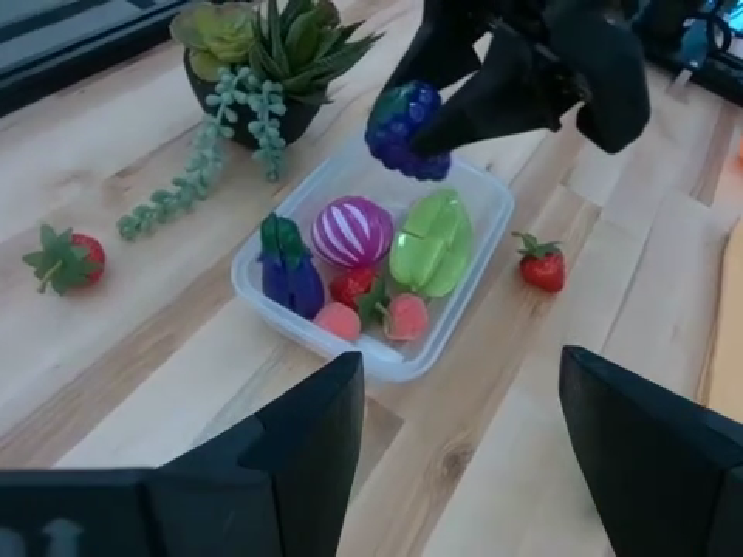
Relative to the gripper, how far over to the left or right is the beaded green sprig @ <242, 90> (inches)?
My estimate is 5.0 in left.
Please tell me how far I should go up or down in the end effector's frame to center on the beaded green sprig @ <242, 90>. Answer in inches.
Move the gripper 2.5 in up.
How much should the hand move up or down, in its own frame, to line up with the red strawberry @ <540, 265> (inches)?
For the arm to point straight at the red strawberry @ <540, 265>, its up/down shift in the tool frame is 2.1 in down.
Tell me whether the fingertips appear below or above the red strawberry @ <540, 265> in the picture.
In the picture, the fingertips are below the red strawberry @ <540, 265>.
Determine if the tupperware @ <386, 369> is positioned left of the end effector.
yes
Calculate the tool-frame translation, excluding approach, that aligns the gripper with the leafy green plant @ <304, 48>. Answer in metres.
Move the gripper 0.082 m left and 0.088 m up.
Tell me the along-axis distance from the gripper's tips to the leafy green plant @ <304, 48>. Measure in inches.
Around 10.2 in to go.
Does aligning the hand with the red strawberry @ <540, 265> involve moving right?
yes
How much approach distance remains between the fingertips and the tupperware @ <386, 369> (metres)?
0.125 m along the approach axis.
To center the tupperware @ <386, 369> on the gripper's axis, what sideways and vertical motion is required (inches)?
Aligning the claw with the tupperware @ <386, 369> in the tool frame takes 1.0 in left and 2.8 in down.
